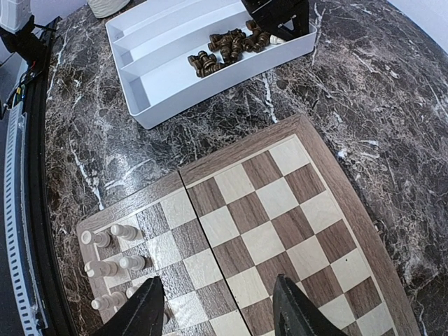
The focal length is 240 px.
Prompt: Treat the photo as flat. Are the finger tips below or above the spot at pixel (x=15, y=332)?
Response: above

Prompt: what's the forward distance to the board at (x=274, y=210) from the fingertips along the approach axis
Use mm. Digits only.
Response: 111

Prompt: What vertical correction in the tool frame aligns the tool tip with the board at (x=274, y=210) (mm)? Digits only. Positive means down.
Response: 37

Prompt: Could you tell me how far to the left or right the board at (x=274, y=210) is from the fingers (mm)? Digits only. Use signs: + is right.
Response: 50

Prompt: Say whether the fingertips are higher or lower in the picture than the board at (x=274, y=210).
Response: lower

